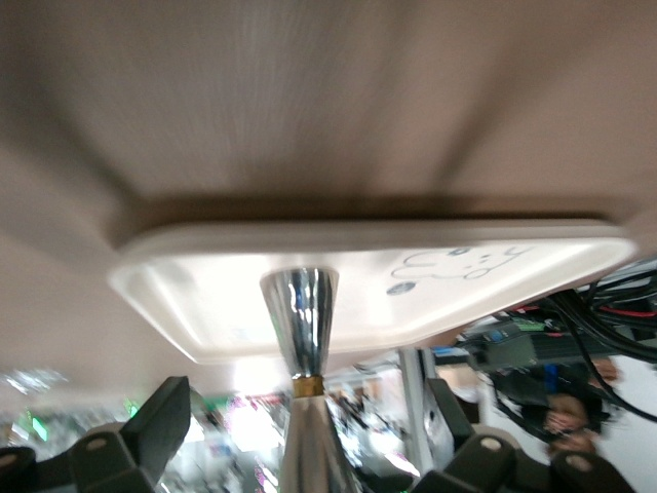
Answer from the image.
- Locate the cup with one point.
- <299, 319>
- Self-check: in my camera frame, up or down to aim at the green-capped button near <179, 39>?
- I can't answer that: there isn't a green-capped button in the photo.
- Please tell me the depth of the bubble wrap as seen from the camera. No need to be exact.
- I can't tell, because I don't see any bubble wrap.
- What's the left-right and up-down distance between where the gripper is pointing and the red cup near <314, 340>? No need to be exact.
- I'd need a view that shows the red cup, and this one doesn't.
